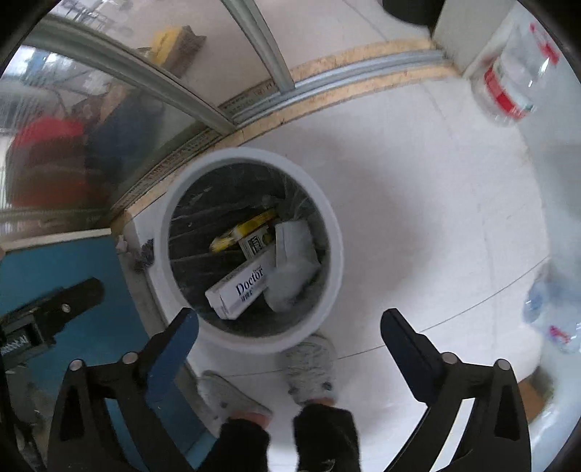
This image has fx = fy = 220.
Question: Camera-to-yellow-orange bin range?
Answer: I can't find the yellow-orange bin in this picture.

Question: Quick one: depth of the sliding-door track located at (363, 69)?
Answer: 40.0 centimetres, roughly.

Question: Work out how far the white round bin is from the camera's viewpoint.
Answer: It's about 21.4 centimetres away.

Question: Report the point-to-point distance between the surface at (242, 227) and the white tissue located at (296, 261).
Answer: 9.5 centimetres

Question: What is the distance between the camera and the surface at (368, 113)?
Answer: Close to 42.1 centimetres.

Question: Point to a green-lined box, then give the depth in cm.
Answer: I can't find the green-lined box in this picture.

